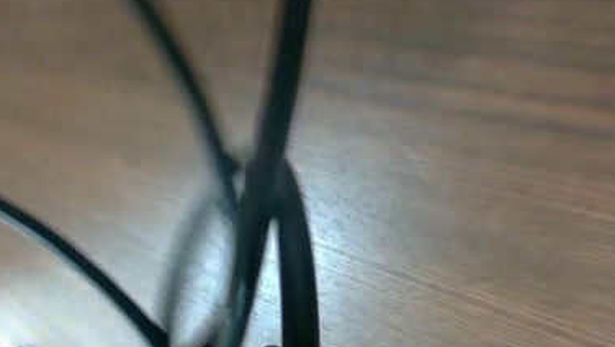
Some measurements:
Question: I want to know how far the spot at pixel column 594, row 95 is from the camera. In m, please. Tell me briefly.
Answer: 0.154 metres.

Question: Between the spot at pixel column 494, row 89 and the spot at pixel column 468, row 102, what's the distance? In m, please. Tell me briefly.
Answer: Estimated: 0.010 metres.

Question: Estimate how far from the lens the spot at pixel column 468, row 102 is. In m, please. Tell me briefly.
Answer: 0.179 metres from the camera.

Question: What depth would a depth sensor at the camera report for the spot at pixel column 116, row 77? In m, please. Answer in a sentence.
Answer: It's about 0.315 metres away.

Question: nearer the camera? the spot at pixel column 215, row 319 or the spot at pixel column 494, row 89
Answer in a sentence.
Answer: I'd say the spot at pixel column 494, row 89.

